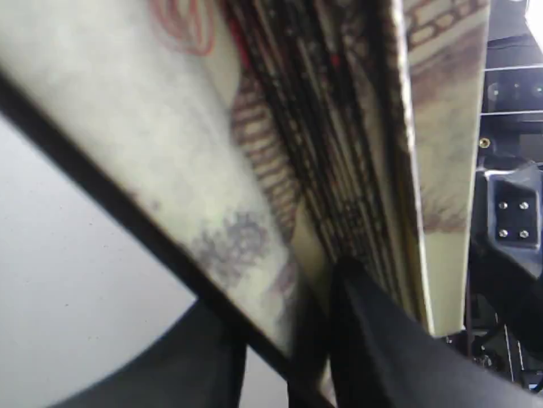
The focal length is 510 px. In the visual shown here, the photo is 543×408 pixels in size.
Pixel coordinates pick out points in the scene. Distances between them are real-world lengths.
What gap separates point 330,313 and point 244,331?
27 millimetres

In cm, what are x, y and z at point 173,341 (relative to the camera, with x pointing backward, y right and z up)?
(-8.2, -1.5, -2.1)

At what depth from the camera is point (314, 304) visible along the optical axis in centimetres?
10.7

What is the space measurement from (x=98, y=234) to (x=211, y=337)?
333 millimetres

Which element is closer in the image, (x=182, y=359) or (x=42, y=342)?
(x=182, y=359)

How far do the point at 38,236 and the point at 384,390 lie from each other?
316 mm

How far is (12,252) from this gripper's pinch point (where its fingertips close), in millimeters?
250

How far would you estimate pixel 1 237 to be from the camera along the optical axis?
1.013 ft

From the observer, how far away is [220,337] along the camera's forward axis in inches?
3.32

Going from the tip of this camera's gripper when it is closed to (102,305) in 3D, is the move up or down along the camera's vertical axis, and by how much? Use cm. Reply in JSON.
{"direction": "down", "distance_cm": 5.3}

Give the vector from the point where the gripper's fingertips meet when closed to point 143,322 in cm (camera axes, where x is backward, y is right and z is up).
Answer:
(-32.0, -11.2, -7.7)

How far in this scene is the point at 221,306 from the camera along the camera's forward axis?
0.08 meters

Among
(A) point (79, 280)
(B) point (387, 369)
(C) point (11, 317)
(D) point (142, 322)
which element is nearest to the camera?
(B) point (387, 369)

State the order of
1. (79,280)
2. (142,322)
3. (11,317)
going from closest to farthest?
(11,317), (79,280), (142,322)

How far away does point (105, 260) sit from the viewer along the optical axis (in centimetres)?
40.0

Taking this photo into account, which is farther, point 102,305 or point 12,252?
point 102,305

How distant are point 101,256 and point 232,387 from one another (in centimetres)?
33.0

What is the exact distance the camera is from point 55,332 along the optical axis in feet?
1.13

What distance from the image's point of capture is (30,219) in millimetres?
330

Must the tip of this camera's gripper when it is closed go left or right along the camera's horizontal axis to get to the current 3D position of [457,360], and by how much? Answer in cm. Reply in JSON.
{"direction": "right", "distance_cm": 2.3}

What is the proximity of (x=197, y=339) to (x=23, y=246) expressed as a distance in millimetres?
280

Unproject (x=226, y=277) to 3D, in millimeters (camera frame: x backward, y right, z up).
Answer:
(-80, -7, -11)

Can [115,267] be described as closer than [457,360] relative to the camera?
No

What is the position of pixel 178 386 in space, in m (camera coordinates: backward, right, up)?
(-0.068, -0.012, -0.024)

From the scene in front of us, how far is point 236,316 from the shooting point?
0.09 metres

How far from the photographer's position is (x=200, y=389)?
0.07 metres

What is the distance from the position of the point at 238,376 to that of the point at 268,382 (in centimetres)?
58.4
